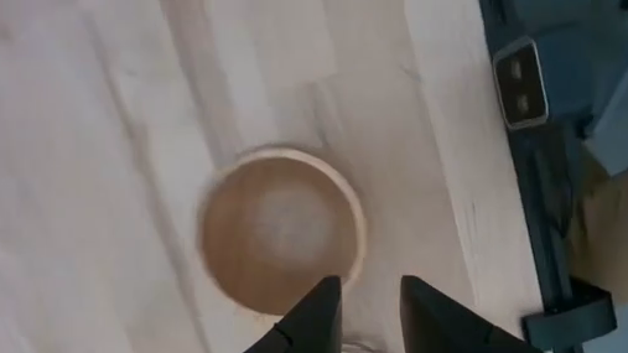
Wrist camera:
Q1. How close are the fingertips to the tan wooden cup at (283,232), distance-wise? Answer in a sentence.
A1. Right now, the tan wooden cup at (283,232) is 15.9 cm from the gripper tips.

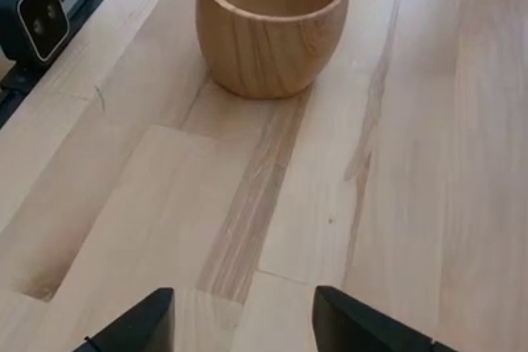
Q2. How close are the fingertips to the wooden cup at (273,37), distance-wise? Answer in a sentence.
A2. Right now, the wooden cup at (273,37) is 18.6 cm from the gripper tips.

